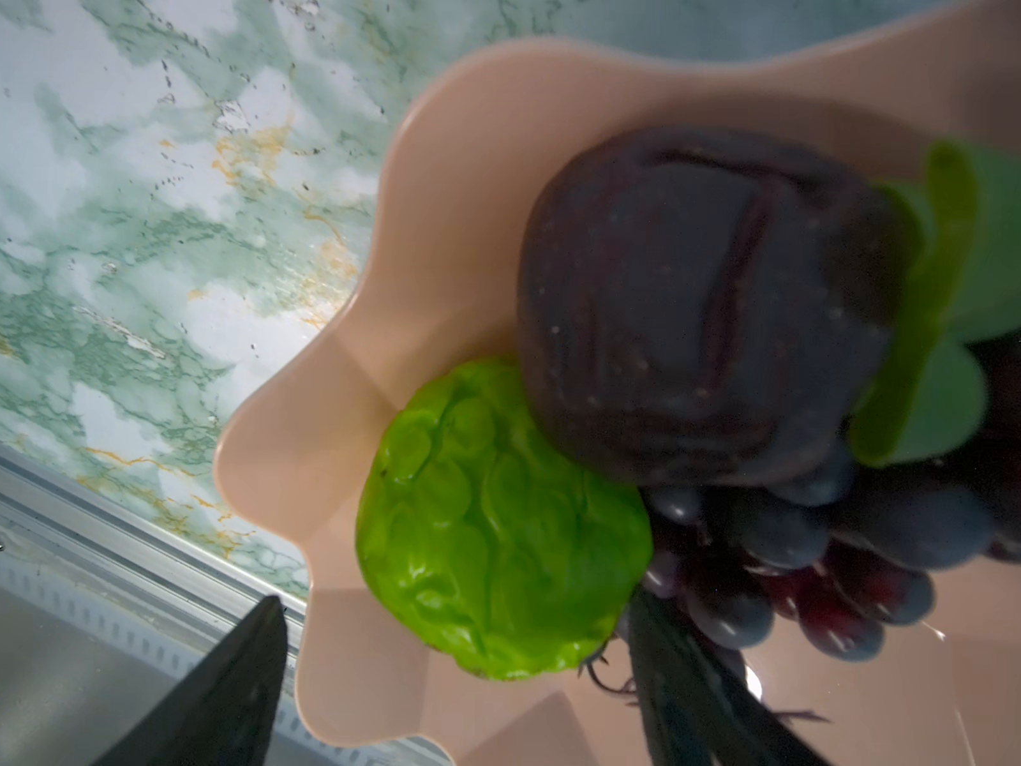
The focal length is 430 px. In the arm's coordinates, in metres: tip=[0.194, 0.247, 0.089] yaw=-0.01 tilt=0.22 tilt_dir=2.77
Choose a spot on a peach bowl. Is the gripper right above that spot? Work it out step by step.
Peach bowl: at (916, 81)
Spot straight below the gripper: (450, 616)
Offset right in the image ≈ 0.068 m
Offset up in the image ≈ 0.097 m
Image right, in the arm's axes = (cos(yaw), sin(yaw)) = (cos(-0.01), sin(-0.01)) = (1.000, -0.010)
Image up, in the arm's axes = (-sin(yaw), cos(yaw)) = (0.010, 1.000)
Move = offset right × image right + offset up × image up = 0.068 × (1.000, -0.010) + 0.097 × (0.010, 1.000) = (0.069, 0.096) m
New position = tip + move = (0.194, 0.247) + (0.069, 0.096) = (0.263, 0.343) m
Distance to move = √(0.069² + 0.096²) = 0.118 m
Lined up (within 0.02 m)? 0.118 ≥ 0.02, so no
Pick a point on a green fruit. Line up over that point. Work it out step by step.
Green fruit: at (504, 546)
Spot straight below the gripper: (450, 616)
Offset right in the image ≈ 0.011 m
Offset up in the image ≈ 0.018 m
Image right, in the arm's axes = (cos(yaw), sin(yaw)) = (cos(-0.01), sin(-0.01)) = (1.000, -0.010)
Image up, in the arm's axes = (-sin(yaw), cos(yaw)) = (0.010, 1.000)
Move = offset right × image right + offset up × image up = 0.011 × (1.000, -0.010) + 0.018 × (0.010, 1.000) = (0.011, 0.018) m
New position = tip + move = (0.194, 0.247) + (0.011, 0.018) = (0.205, 0.265) m
Distance to move = √(0.011² + 0.018²) = 0.021 m
Already lined up (within 0.02 m)? 0.021 ≥ 0.02, so no
